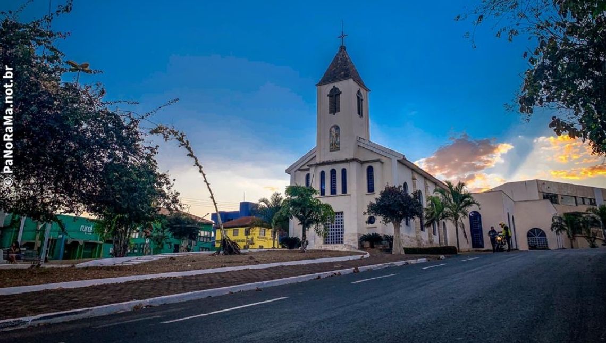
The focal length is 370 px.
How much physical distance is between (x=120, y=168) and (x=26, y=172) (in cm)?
262

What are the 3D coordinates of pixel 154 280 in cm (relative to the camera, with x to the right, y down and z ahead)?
(-451, 332, 1135)

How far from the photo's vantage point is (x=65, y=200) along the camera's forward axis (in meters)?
13.2

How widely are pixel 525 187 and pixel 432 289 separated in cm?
5992

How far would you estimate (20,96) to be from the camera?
9.23 m

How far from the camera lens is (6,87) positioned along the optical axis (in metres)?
9.22

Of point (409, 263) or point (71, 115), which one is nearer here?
point (71, 115)

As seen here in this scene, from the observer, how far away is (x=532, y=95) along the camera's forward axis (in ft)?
25.6

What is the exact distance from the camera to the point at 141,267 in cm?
1634

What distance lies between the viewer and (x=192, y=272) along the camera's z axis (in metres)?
13.1

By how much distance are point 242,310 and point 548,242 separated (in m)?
52.4

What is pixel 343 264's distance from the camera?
1730 cm

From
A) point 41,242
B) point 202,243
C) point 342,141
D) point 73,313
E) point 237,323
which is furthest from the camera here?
point 202,243

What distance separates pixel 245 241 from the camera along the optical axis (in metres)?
60.7

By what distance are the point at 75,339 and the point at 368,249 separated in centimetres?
2775

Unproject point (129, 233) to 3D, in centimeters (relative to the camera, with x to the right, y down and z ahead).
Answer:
(-1291, 464, 2778)

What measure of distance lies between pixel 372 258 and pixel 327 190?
1321 centimetres

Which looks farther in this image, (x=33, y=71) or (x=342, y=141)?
(x=342, y=141)

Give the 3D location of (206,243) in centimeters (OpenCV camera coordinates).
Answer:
(-1724, 1282, 6650)

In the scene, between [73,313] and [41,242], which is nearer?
[73,313]

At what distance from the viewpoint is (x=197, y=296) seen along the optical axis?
339 inches

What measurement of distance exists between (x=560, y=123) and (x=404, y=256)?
16768 millimetres

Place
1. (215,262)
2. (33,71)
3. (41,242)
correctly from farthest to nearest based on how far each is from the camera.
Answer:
(41,242) → (215,262) → (33,71)
